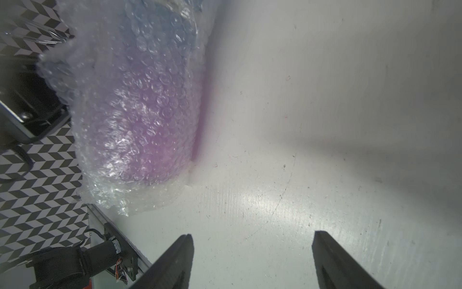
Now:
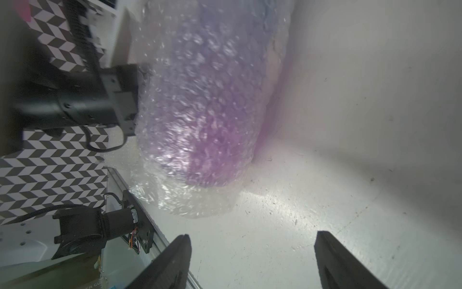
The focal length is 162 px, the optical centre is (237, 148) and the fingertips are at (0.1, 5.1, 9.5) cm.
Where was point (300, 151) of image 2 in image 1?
[235, 153]
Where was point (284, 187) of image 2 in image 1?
[229, 186]
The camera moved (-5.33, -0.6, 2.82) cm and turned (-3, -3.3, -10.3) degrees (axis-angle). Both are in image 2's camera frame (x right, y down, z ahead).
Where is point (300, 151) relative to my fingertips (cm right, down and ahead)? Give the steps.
Match in image 1: (235, 153)
Lens distortion: small
Corrected for the turn = (235, 153) rotated by (3, 3.3, 10.3) degrees = (244, 145)
Parallax in x = 244 - 300 = -56 px
Pixels from centre = 244 - 237 = 7 px
Depth = (focal length * move right - pixels from centre * move ahead) / parallax = (162 * (-5.33) - 7 * 2.82) / (-56) = (-863.46 - 19.74) / (-56) = -883.2 / (-56) = 15.8 cm
Right of the camera = (x - centre x) * depth / focal length = (300 - 237) * 15.8 / 162 = 6.1 cm
Down from the camera = (y - centre y) * depth / focal length = (151 - 148) * 15.8 / 162 = 0.3 cm
From the fingertips = (right, down, depth) - fingertips = (6.1, 0.3, 15.8) - (0.1, 5.1, 9.5) = (6.0, -4.8, 6.3) cm
Is that point where the fingertips would close? no
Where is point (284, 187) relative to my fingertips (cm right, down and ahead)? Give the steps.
Match in image 1: (229, 186)
Lens distortion: small
Corrected for the turn = (229, 186) rotated by (3, 3.3, 10.3) degrees = (233, 176)
Parallax in x = 233 - 284 = -51 px
Pixels from centre = 233 - 237 = -4 px
Depth = (focal length * move right - pixels from centre * move ahead) / parallax = (162 * (-5.33) - (-4) * 2.82) / (-51) = (-863.46 - (-11.28)) / (-51) = -852.18 / (-51) = 16.7 cm
Right of the camera ~ 4.9 cm
Down from the camera ~ 3.7 cm
From the fingertips = (right, down, depth) - fingertips = (4.9, 3.7, 16.7) - (0.1, 5.1, 9.5) = (4.8, -1.4, 7.2) cm
Is that point where the fingertips would close? no
